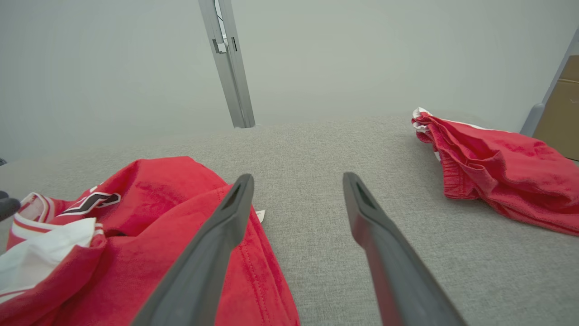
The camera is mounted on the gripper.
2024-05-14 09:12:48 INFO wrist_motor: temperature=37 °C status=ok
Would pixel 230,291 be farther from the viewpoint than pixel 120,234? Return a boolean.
false

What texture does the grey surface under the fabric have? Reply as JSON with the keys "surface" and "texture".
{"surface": "grey", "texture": "speckled"}

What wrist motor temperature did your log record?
The log recorded a wrist motor temperature of 37 °C.

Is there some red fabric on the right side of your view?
Yes, there is.

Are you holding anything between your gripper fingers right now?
No, nothing is held.

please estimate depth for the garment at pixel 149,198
8.4 in

